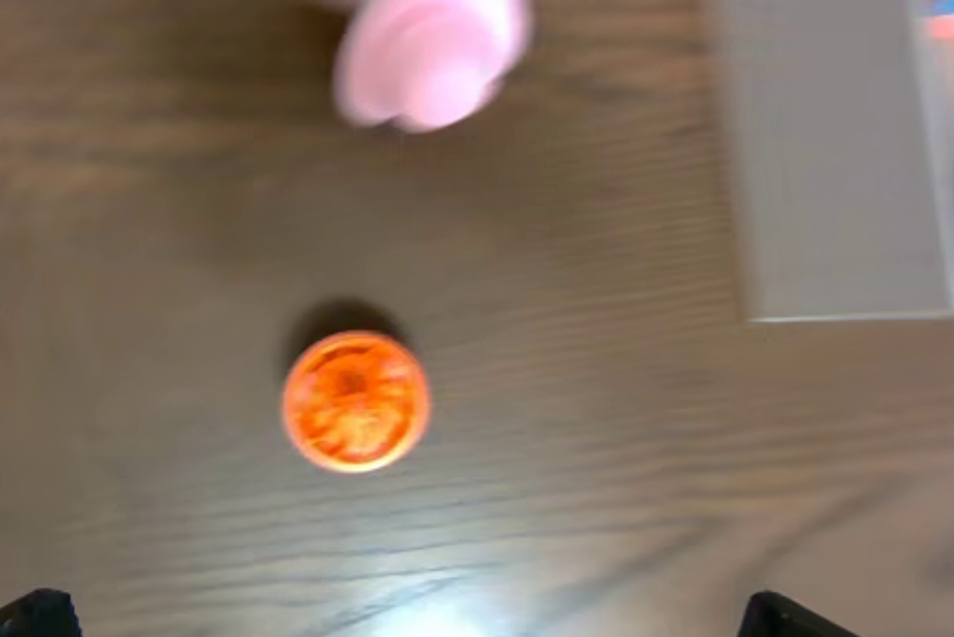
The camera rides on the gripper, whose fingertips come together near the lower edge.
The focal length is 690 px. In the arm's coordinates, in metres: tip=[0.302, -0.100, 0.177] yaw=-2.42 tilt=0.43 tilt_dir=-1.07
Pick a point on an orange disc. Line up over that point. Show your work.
Orange disc: at (354, 401)
Where the gripper would land: (347, 459)
Offset right in the picture ~ 0.002 m
Offset up in the picture ~ 0.022 m
Picture right, in the arm's axes = (cos(yaw), sin(yaw)) = (cos(-2.42), sin(-2.42)) = (-0.751, -0.661)
Picture up, in the arm's axes = (-sin(yaw), cos(yaw)) = (0.661, -0.751)
Move = offset right * picture right + offset up * picture up = 0.002 * (-0.751, -0.661) + 0.022 * (0.661, -0.751) = (0.013, -0.018) m
New position = tip + move = (0.302, -0.100) + (0.013, -0.018) = (0.315, -0.118) m
Distance to move = sqrt(0.013**2 + (-0.018)**2) = 0.022 m
Lined up before the move (within 0.02 m)? 0.022 >= 0.02, so no
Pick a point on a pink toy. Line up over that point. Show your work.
Pink toy: at (429, 52)
Where the gripper would land: (347, 459)
Offset right in the picture ~ 0.026 m
Offset up in the picture ~ 0.140 m
Picture right, in the arm's axes = (cos(yaw), sin(yaw)) = (cos(-2.42), sin(-2.42)) = (-0.751, -0.661)
Picture up, in the arm's axes = (-sin(yaw), cos(yaw)) = (0.661, -0.751)
Move = offset right * picture right + offset up * picture up = 0.026 * (-0.751, -0.661) + 0.140 * (0.661, -0.751) = (0.073, -0.122) m
New position = tip + move = (0.302, -0.100) + (0.073, -0.122) = (0.375, -0.222) m
Distance to move = sqrt(0.073**2 + (-0.122)**2) = 0.142 m
Lined up before the move (within 0.02 m)? 0.142 >= 0.02, so no
